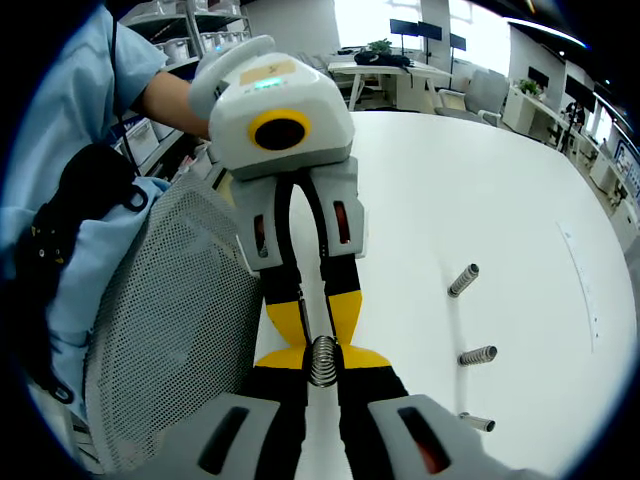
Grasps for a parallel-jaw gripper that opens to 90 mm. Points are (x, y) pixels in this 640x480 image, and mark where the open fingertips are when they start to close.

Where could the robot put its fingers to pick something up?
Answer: [[451, 269], [473, 293]]

